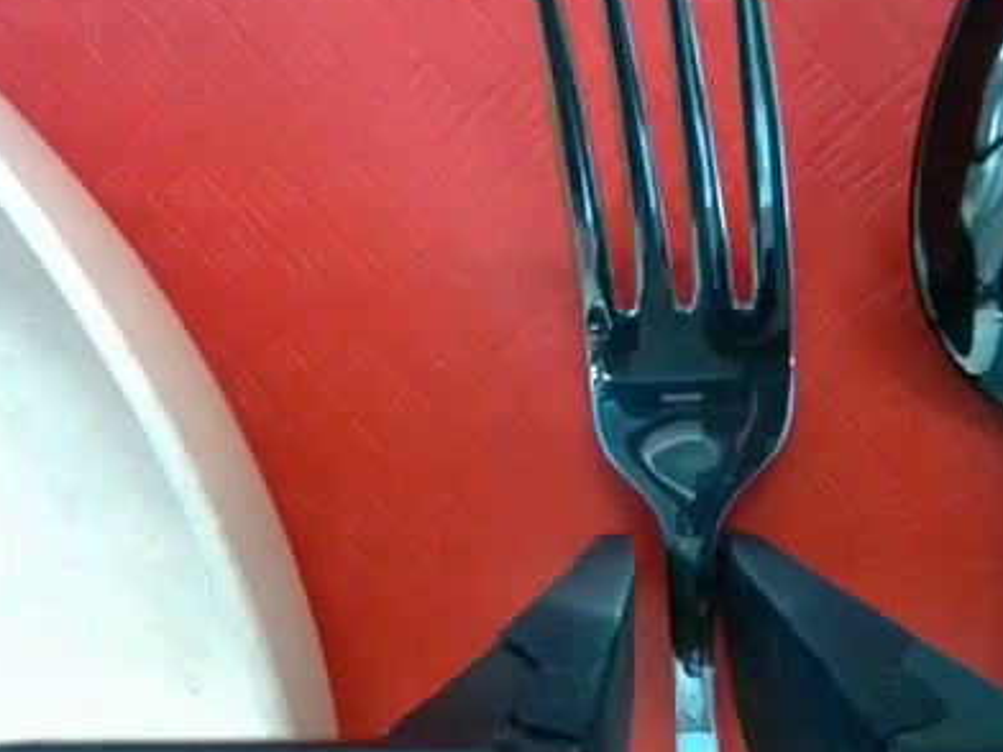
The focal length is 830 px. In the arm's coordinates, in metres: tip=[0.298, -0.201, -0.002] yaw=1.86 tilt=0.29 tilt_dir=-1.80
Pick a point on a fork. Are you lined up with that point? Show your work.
Fork: at (692, 402)
Where the gripper would land: (687, 568)
Error right in the picture: about 0.001 m
Error up in the picture: about 0.023 m
Picture right, in the arm's axes = (cos(yaw), sin(yaw)) = (cos(1.86), sin(1.86)) = (-0.285, 0.958)
Picture up, in the arm's axes = (-sin(yaw), cos(yaw)) = (-0.958, -0.285)
Move = error right * picture right + error up * picture up = 0.001 * (-0.285, 0.958) + 0.023 * (-0.958, -0.285) = (-0.022, -0.006) m
Target = tip + move = (0.298, -0.201) + (-0.022, -0.006) = (0.276, -0.207) m
Distance to move = sqrt((-0.022)^2 + (-0.006)^2) = 0.023 m
Lined up (within 0.02 m)? 0.023 >= 0.02, so no
